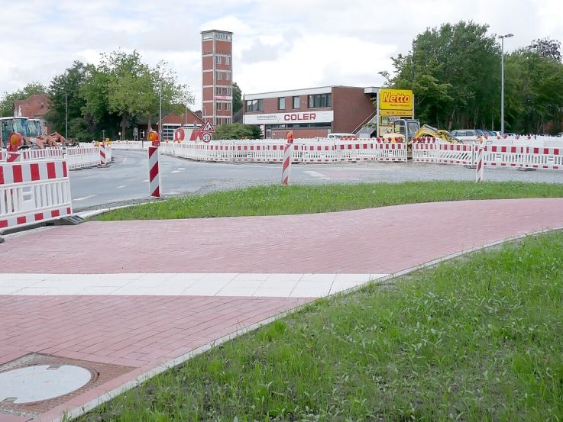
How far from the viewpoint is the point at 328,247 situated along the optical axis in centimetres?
926

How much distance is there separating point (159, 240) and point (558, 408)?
290 inches

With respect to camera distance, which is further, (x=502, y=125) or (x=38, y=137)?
(x=502, y=125)

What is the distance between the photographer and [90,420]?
3.91m

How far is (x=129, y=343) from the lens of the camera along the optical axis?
5.32m

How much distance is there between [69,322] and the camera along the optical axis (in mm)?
6025

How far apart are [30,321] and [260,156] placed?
1450 inches

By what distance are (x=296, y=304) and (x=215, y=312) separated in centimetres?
74

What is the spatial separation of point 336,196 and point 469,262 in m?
7.71

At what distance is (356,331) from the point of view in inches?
202

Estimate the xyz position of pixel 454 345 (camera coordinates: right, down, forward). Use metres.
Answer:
(1.21, 0.94, 4.75)

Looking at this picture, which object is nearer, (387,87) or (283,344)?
(283,344)

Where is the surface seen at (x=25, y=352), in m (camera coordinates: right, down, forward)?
(-1.93, 1.07, 5.24)

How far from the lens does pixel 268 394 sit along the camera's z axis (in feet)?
13.4

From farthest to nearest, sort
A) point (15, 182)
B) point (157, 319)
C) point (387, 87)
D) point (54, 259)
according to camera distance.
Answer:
point (387, 87) > point (15, 182) > point (54, 259) > point (157, 319)

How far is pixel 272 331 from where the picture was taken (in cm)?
524

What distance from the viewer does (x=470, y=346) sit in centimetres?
471

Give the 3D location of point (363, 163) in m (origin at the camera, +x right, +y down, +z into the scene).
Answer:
(4.42, -2.56, 36.83)

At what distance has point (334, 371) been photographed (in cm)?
440

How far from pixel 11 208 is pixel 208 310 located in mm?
6317

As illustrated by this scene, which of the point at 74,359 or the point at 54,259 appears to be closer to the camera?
the point at 74,359

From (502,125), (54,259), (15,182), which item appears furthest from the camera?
(502,125)

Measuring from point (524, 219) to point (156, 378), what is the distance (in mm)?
8545
